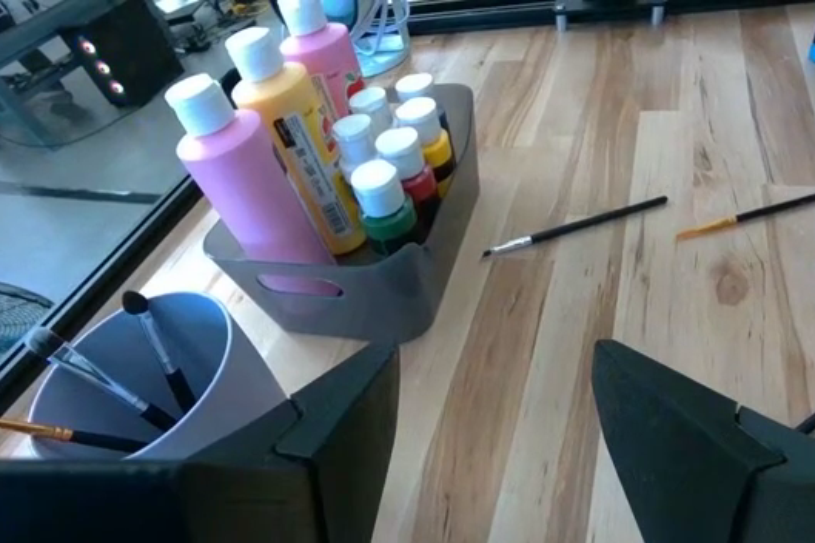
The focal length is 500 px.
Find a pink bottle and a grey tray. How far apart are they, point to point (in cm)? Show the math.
Pink bottle: at (225, 151), depth ≈ 26.2 cm
Grey tray: at (382, 310), depth ≈ 30.1 cm
Difference in the image plane ≈ 11.6 cm
Depth difference = 30.1 − 26.2 = 3.9 cm
Straight-line distance = √(difference in the image plane² + depth difference²) = √(11.6² + 3.9²) = 12.2 cm
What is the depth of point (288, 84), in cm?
29.6
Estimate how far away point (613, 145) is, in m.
0.424
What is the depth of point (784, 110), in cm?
40.8
